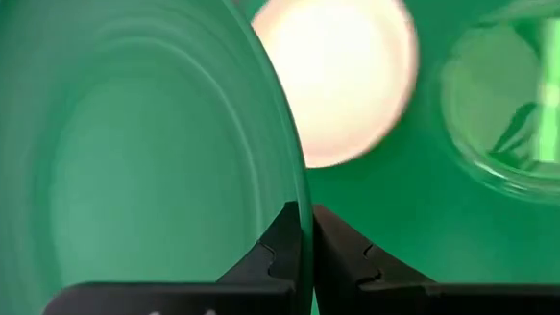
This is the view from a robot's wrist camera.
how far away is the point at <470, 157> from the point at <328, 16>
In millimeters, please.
around 186mm
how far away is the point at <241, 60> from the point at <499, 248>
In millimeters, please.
around 240mm
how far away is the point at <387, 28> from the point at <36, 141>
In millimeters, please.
around 273mm
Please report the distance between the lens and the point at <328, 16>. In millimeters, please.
around 312mm
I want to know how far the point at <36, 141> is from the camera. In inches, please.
around 6.9in
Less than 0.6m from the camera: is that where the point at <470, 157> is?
yes
